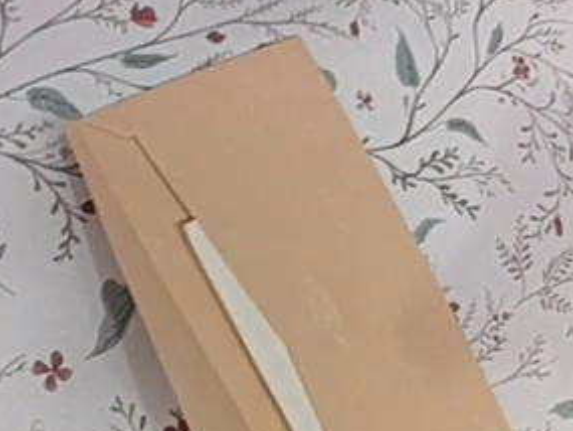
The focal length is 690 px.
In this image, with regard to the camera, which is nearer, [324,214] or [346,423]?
[346,423]

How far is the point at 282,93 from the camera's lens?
0.284 m

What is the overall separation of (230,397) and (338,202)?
0.093 m

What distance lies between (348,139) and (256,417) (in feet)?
0.409

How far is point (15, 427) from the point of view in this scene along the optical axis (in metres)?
0.200

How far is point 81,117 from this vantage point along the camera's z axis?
0.239 m

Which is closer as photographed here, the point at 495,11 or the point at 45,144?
the point at 45,144

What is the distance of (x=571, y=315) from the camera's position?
0.342 metres

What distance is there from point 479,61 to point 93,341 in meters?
0.251

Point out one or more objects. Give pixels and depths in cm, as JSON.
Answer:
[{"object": "tan envelope", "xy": [322, 274], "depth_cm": 26.9}, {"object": "letter", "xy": [272, 365], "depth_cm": 24.7}]

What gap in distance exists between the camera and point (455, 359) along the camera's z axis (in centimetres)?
29.1

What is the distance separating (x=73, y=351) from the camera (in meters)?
0.216

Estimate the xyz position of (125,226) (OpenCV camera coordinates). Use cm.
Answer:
(-5.6, 0.3, 23.4)

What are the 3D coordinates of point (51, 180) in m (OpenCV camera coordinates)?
(-0.081, -0.013, 0.228)

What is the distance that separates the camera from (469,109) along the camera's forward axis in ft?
1.122

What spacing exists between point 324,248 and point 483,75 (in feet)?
0.498

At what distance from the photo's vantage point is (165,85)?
0.258 metres

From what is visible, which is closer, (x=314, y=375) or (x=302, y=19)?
(x=314, y=375)
